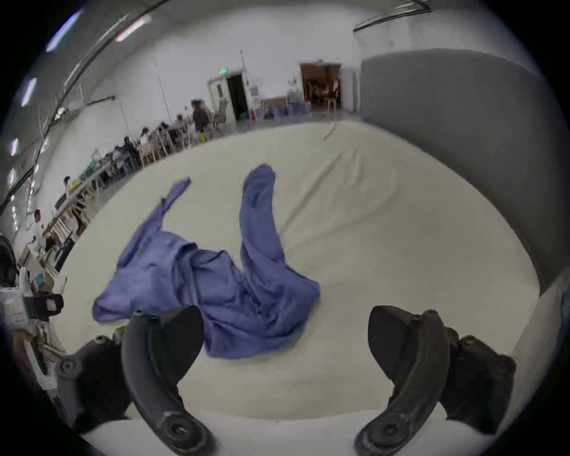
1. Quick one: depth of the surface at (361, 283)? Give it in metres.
Around 0.216 metres.
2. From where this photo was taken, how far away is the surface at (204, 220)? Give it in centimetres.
I'd say 37.3 centimetres.
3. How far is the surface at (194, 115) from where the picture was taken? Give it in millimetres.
Somewhere near 3387 millimetres.
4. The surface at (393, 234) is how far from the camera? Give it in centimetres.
26.5 centimetres, roughly.
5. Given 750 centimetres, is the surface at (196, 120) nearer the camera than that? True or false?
true
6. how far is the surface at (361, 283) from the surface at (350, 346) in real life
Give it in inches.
roughly 3.5 inches
